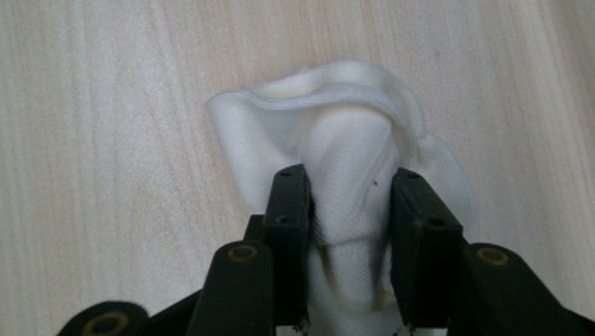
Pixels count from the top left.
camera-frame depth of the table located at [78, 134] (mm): 119
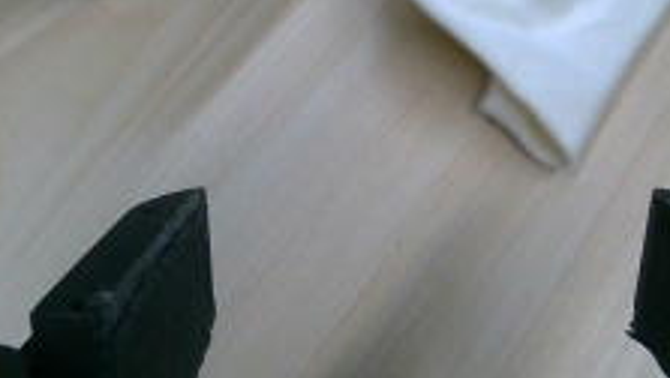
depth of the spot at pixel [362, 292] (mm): 164
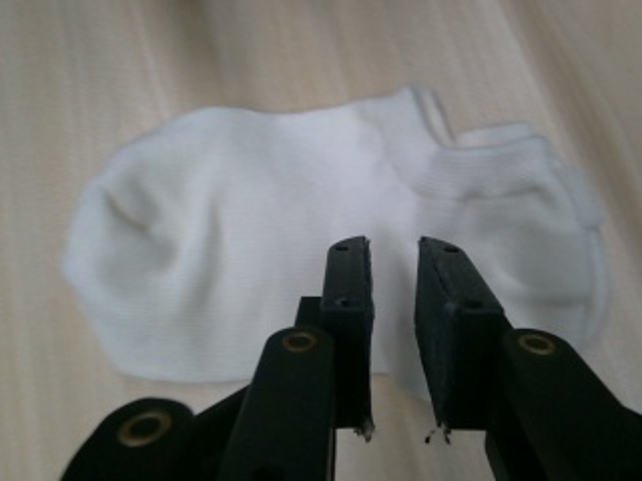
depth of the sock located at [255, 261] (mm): 142
